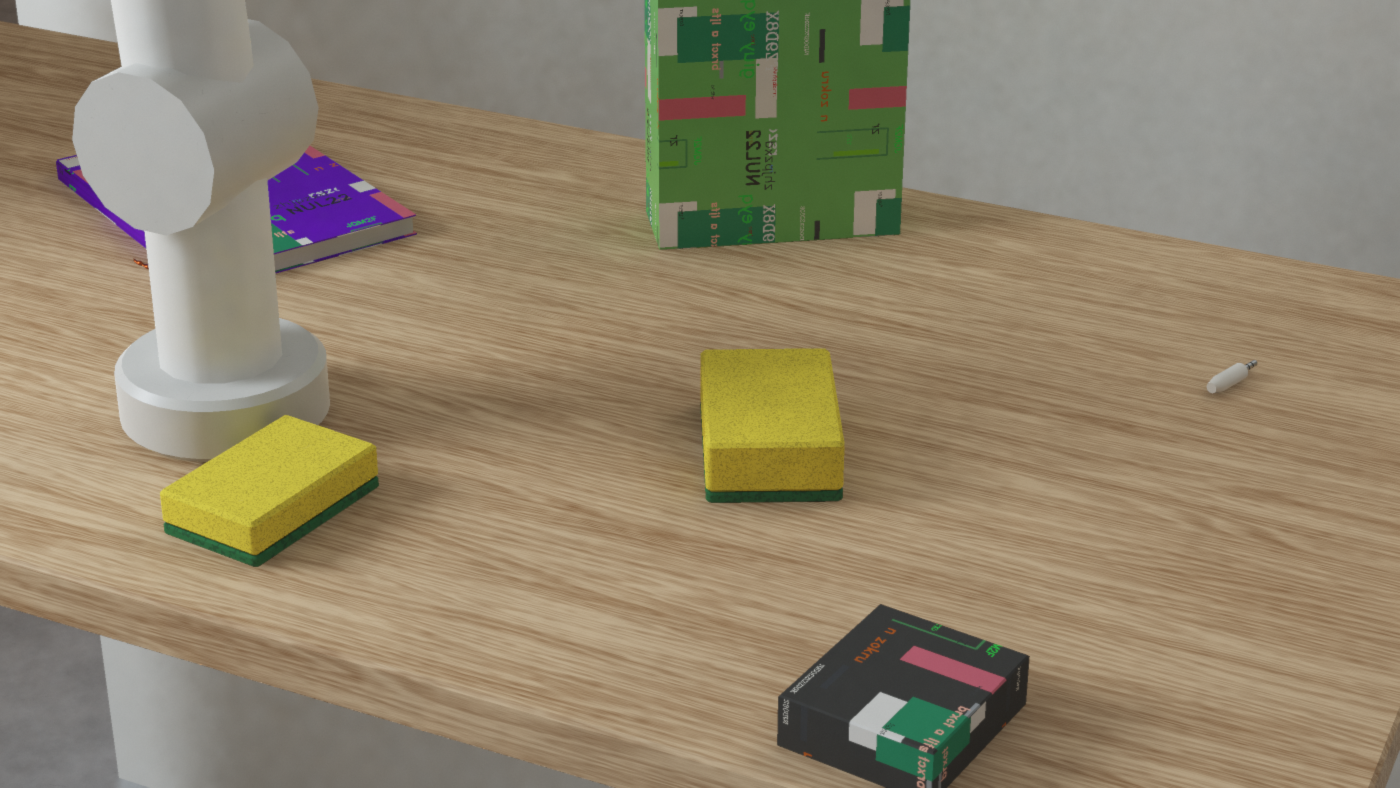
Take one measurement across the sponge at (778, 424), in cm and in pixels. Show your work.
Physical span ≈ 6.9 cm
Opposite edges: (701, 426), (841, 424)
Span in the image = √((841 − 701)² + (426 − 424)²) = 140 px
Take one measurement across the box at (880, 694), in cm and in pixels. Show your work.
Physical span ≈ 8.3 cm
Opposite edges: (808, 669), (995, 734)
Span in the image = √((995 − 808)² + (734 − 669)²) = 198 px
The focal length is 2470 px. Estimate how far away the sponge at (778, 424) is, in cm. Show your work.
Distance from the camera = focal length × physical span / span in the image = 2470 × 6.9 / 140 = 121.7 cm
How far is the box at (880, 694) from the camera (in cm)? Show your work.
Distance from the camera = focal length × physical span / span in the image = 2470 × 8.3 / 198 = 103.5 cm
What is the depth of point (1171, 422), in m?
1.291
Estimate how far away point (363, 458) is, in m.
1.211
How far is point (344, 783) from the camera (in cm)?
231.8
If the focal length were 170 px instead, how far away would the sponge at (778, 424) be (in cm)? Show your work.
Distance from the camera = focal length × physical span / span in the image = 170 × 6.9 / 140 = 8.4 cm
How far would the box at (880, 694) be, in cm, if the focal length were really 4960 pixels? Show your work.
Distance from the camera = focal length × physical span / span in the image = 4960 × 8.3 / 198 = 207.9 cm
